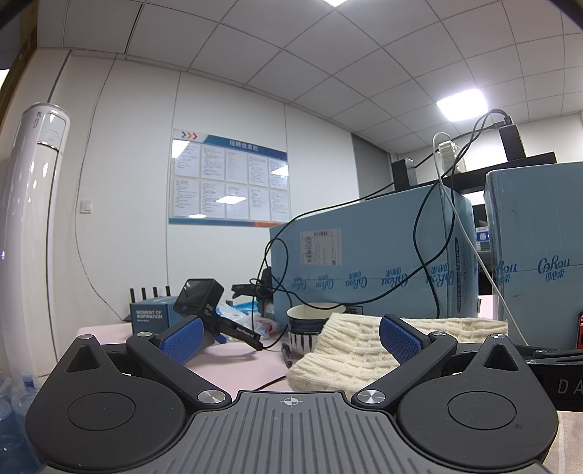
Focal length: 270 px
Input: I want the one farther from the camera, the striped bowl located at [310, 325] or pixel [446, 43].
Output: pixel [446, 43]
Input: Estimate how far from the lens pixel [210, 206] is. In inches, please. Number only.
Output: 83.8
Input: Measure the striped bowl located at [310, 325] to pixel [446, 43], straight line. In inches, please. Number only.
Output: 101.8
